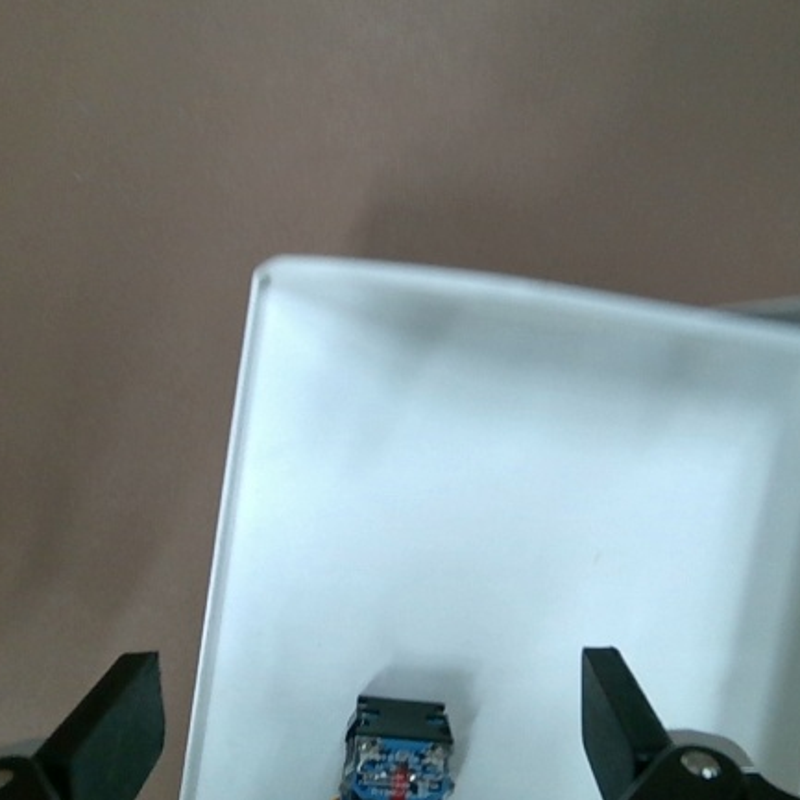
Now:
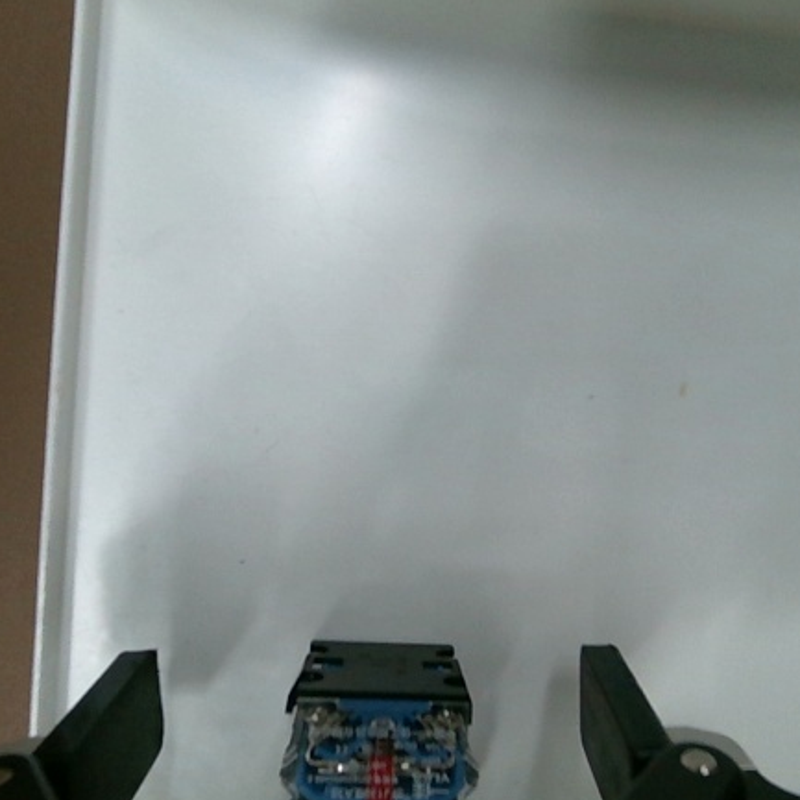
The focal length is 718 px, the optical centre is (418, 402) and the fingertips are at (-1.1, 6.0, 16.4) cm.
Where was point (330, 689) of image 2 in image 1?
[374, 731]
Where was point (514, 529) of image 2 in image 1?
[487, 635]
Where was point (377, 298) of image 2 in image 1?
[413, 493]
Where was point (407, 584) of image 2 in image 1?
[419, 665]
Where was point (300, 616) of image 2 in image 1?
[352, 681]
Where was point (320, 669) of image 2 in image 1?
[367, 718]
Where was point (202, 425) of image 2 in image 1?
[300, 562]
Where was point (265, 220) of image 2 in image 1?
[348, 441]
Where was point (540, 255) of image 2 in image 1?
[514, 472]
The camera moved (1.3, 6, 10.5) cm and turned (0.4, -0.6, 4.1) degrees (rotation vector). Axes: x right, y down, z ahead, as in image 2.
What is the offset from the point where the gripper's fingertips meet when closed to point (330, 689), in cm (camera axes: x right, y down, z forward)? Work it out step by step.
Match in image 1: (374, 731)
Lens distortion: small
Corrected for the turn = (374, 731) rotated by (-0.4, 0.6, -4.1) degrees = (405, 739)
Shift in x = 405 - 330 = 75 px
Pixels from centre = 405 - 418 = -13 px
Depth = (focal length * move right - pixels from centre * move ahead) / shift = (718 * 1.3 - (-13) * 10.5) / 75 = (933.4 - (-136.5)) / 75 = 1069.9 / 75 = 14.3 cm
Right of the camera = (x - centre x) * depth / focal length = (330 - 418) * 14.3 / 718 = -1.8 cm
Down from the camera = (y - centre y) * depth / focal length = (689 - 402) * 14.3 / 718 = 5.7 cm
From the fingertips = (right, down, depth) - fingertips = (-1.8, 5.7, 14.3) - (-1.1, 6.0, 16.4) = (-0.7, -0.3, -2.1) cm
Is that point where the fingertips would close? yes
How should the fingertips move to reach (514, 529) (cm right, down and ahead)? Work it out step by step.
Match in image 1: (487, 635)
Lens distortion: small
Corrected for the turn = (487, 635) rotated by (-0.4, 0.6, -4.1) degrees = (511, 635)
Shift in y = 635 - 529 = 106 px
Pixels from centre = 635 - 402 = 233 px
Depth = (focal length * move down - pixels from centre * move ahead) / shift = (718 * 6 - 233 * 10.5) / 106 = (4308 - 2446.5) / 106 = 1861.5 / 106 = 17.6 cm
Right of the camera = (x - centre x) * depth / focal length = (514 - 418) * 17.6 / 718 = 2.4 cm
Down from the camera = (y - centre y) * depth / focal length = (529 - 402) * 17.6 / 718 = 3.1 cm
From the fingertips = (right, down, depth) - fingertips = (2.4, 3.1, 17.6) - (-1.1, 6.0, 16.4) = (3.5, -2.9, 1.2) cm
Is that point where the fingertips would close? no
